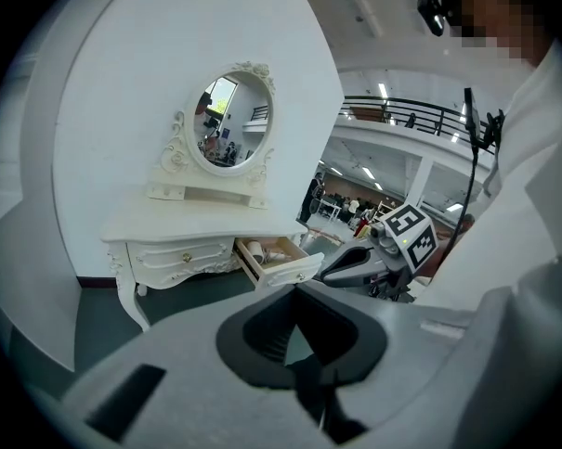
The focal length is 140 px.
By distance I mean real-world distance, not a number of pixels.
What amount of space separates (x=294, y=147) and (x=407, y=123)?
11.136ft

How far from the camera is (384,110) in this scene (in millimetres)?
2117

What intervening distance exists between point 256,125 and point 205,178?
478 millimetres

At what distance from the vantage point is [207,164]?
70.5 cm

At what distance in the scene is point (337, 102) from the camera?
102.0 cm

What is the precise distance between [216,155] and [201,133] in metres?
0.16

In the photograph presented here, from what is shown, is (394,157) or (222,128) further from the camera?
(394,157)

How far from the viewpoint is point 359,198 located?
5.38 meters

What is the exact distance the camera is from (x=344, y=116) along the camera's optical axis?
275.5 cm

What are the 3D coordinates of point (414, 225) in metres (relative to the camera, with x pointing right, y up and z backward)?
(0.184, -0.004, -0.147)

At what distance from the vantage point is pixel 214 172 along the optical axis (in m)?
0.75

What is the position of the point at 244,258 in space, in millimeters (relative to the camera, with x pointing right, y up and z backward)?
(-158, -148, -597)

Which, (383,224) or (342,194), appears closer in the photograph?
(383,224)

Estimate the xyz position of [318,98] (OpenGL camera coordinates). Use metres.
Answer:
(0.293, 1.039, -0.884)

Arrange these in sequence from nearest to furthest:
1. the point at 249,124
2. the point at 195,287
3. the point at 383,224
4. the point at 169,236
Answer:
the point at 383,224 < the point at 169,236 < the point at 249,124 < the point at 195,287

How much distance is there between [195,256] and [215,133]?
0.68m

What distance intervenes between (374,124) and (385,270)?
334.8 cm

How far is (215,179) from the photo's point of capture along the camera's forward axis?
30.48 inches

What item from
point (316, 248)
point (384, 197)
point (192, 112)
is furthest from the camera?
point (384, 197)

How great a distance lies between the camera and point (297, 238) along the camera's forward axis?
3.064ft

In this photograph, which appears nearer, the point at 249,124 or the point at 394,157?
the point at 249,124

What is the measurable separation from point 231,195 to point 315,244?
0.92 metres

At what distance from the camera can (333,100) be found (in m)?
0.99
